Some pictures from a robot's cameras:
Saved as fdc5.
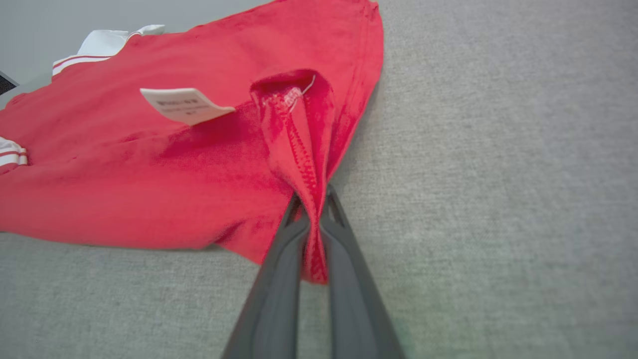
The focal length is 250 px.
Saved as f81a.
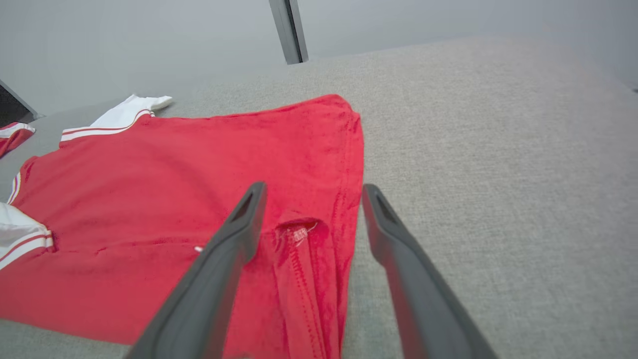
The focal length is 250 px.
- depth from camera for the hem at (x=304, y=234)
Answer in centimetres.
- It's 16.1 centimeters away.
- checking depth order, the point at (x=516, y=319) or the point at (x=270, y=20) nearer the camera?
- The point at (x=516, y=319), it seems.
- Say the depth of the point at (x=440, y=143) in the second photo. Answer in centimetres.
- The camera is 21.0 centimeters from the point at (x=440, y=143) in the second photo.
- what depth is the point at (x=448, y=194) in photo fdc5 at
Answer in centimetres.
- Roughly 10.7 centimeters from the viewpoint.
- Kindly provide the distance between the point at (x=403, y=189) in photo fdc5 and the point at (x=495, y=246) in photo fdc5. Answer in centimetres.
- The distance is about 4.2 centimeters.
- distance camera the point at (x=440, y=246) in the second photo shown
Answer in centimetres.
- Its depth is about 15.6 centimeters.
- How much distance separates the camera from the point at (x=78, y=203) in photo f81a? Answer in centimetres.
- Maybe 23.7 centimeters.
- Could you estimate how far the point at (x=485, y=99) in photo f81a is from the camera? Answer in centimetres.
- It's about 24.0 centimeters away.
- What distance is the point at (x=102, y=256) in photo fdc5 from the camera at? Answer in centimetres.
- About 13.1 centimeters from the camera.
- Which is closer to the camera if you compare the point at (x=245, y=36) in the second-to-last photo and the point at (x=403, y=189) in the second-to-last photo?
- It's the point at (x=403, y=189) in the second-to-last photo.
